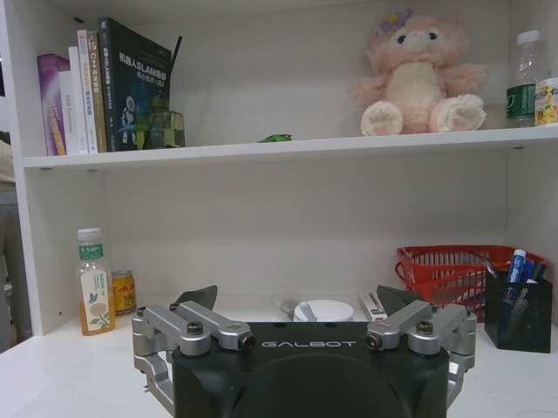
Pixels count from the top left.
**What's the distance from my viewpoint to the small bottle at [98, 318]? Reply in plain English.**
The estimated depth of the small bottle at [98, 318] from the camera is 26.0 inches.

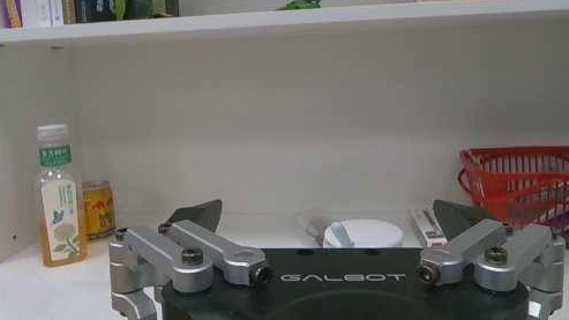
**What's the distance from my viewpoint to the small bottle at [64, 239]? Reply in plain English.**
The estimated depth of the small bottle at [64, 239] from the camera is 26.0 inches.

